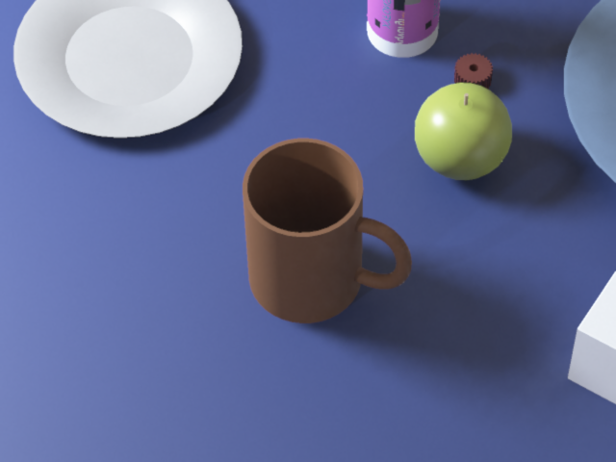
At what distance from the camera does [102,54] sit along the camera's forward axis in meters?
1.395

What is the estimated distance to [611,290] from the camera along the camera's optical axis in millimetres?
1209

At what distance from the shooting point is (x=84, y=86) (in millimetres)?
1379

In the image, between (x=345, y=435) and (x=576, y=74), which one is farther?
(x=576, y=74)

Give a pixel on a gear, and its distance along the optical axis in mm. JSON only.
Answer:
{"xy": [474, 70], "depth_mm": 1378}

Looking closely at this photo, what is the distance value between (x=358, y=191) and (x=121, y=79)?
25.5cm

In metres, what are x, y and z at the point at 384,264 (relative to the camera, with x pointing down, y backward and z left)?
(0.022, -1.297, -0.051)

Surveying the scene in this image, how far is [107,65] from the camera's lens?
1.389 meters

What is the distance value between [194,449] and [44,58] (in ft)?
1.081

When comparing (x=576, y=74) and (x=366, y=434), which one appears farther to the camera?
(x=576, y=74)

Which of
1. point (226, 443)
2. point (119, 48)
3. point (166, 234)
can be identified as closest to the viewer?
point (226, 443)

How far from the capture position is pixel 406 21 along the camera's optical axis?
1362 millimetres

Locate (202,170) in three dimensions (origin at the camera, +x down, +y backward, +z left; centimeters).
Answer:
(-4.2, -134.2, 7.3)

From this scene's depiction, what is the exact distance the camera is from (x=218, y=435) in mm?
1226

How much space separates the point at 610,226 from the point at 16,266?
0.400m

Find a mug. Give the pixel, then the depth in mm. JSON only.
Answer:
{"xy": [306, 204], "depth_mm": 1285}

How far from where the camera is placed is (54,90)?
1.368 meters

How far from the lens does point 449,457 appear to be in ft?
3.988

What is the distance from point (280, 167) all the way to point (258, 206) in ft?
0.102
